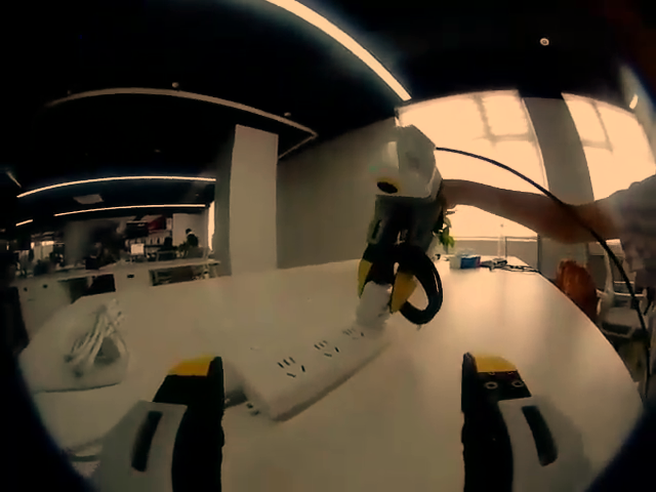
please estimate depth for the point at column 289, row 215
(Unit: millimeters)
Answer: roughly 3568 millimetres
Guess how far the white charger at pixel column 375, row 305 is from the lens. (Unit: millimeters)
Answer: roughly 250 millimetres
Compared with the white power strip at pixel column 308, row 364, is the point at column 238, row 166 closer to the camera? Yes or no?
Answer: no
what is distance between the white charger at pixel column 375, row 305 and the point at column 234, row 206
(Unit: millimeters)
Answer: roughly 2609 millimetres
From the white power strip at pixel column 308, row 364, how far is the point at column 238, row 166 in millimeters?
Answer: roughly 2836 millimetres
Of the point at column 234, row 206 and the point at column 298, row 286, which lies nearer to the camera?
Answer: the point at column 298, row 286
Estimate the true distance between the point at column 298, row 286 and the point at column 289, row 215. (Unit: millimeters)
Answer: roughly 3112 millimetres
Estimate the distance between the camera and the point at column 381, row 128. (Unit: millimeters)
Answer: roughly 2421 millimetres
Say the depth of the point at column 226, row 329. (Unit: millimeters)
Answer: roughly 300 millimetres
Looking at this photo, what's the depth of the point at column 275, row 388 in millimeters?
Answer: roughly 136 millimetres
